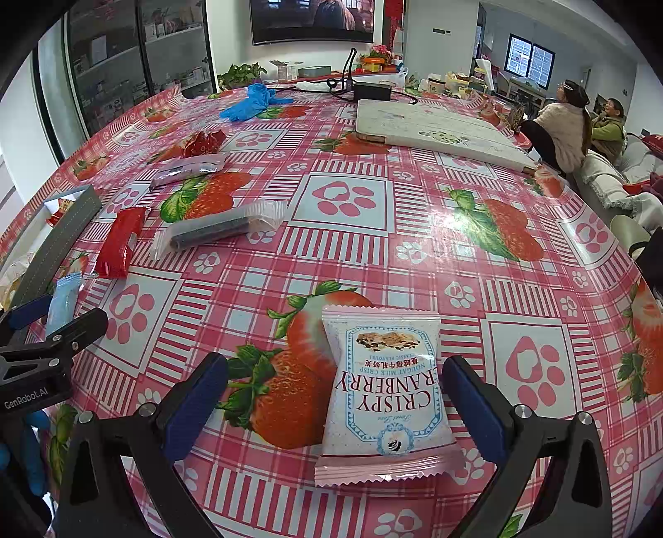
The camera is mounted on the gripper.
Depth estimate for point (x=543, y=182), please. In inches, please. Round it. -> 9 inches
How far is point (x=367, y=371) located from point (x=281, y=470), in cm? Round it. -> 6 centimetres
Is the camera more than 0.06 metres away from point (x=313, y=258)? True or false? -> True
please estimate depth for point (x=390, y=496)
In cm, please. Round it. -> 7 centimetres
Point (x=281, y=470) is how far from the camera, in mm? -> 83 millimetres
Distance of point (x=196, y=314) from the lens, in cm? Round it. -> 13 centimetres
